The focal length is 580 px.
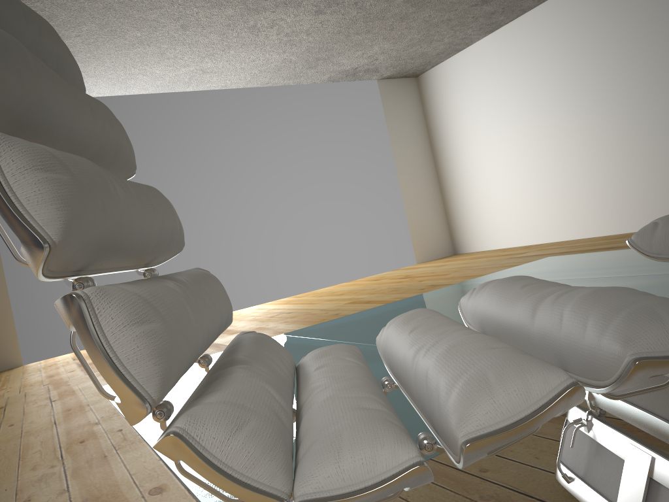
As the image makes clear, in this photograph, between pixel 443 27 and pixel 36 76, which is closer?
pixel 36 76

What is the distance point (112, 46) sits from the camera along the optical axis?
4736mm

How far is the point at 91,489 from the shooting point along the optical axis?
1.55m

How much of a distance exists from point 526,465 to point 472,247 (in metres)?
6.51

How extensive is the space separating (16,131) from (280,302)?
18.1ft

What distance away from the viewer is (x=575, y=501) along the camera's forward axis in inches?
38.4

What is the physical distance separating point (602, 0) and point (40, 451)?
5660mm

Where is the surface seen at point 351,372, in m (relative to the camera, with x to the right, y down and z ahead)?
(0.02, 0.18, 0.77)

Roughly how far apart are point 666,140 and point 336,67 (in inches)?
136

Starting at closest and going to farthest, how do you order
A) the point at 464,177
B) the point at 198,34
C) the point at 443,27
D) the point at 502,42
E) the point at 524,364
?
the point at 524,364 < the point at 198,34 < the point at 443,27 < the point at 502,42 < the point at 464,177

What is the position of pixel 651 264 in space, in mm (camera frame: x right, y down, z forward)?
(1826, 177, 3340)

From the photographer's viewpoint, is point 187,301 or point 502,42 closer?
point 187,301

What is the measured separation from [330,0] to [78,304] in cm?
470

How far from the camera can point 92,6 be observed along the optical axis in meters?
4.00

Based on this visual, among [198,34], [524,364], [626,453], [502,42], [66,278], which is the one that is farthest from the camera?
[502,42]

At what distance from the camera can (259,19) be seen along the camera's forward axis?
190 inches

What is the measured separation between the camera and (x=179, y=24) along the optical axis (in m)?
4.59

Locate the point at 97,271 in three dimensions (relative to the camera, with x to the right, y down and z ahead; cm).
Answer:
(-28, 4, 68)

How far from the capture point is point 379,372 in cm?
215

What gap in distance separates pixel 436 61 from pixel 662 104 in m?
2.88

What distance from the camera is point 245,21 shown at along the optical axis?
480 centimetres

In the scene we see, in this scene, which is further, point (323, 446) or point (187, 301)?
point (187, 301)

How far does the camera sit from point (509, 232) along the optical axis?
271 inches
